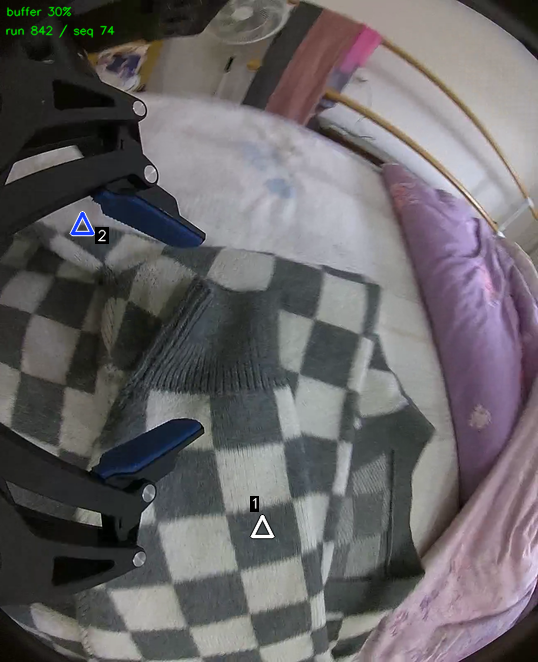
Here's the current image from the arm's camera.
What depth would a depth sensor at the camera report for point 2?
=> Approx. 20.7 cm
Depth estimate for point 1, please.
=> Approx. 16.1 cm
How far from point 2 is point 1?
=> Approx. 34.3 cm
